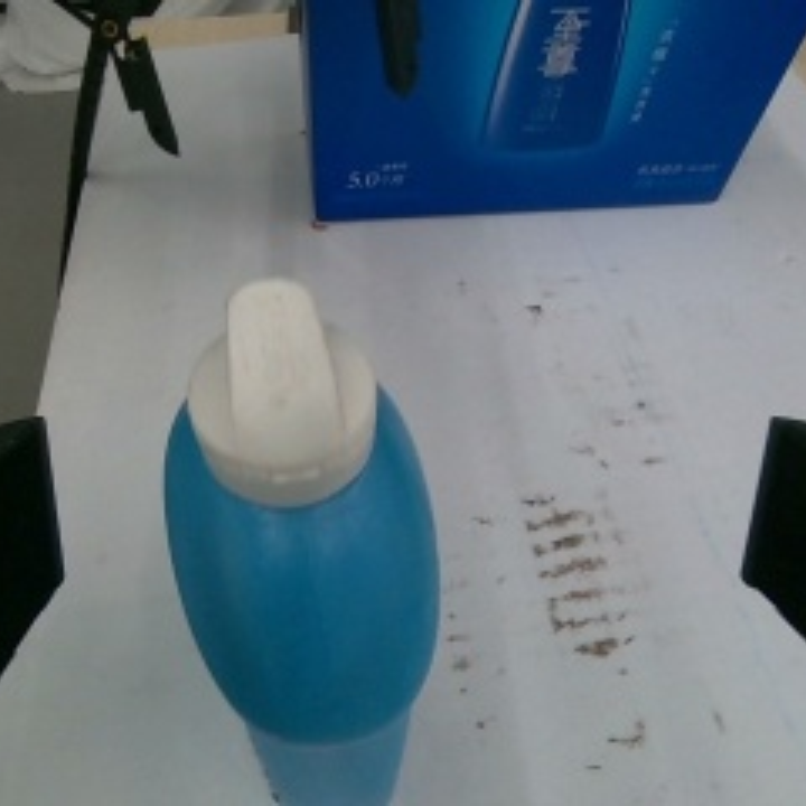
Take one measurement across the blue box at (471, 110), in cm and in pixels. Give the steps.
Physical size ≈ 24.3 cm
Opposite edges: (307, 110), (764, 110)
Size in the image = 764 − 307 = 457 px
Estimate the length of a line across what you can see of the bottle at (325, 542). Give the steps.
Physical size ≈ 5.0 cm
Opposite edges: (169, 542), (434, 542)
Size in the image = 434 − 169 = 265 px
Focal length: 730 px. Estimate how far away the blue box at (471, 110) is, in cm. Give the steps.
Distance from the camera = focal length × physical size / size in the image = 730 × 24.3 / 457 = 38.8 cm
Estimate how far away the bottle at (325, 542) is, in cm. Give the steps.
Distance from the camera = focal length × physical size / size in the image = 730 × 5.0 / 265 = 13.8 cm
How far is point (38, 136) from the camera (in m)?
1.610
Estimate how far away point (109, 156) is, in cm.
48.0
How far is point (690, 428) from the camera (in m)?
0.343
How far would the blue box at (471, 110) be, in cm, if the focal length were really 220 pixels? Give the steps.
Distance from the camera = focal length × physical size / size in the image = 220 × 24.3 / 457 = 11.7 cm
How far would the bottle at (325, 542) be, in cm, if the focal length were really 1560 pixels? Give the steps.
Distance from the camera = focal length × physical size / size in the image = 1560 × 5.0 / 265 = 29.4 cm
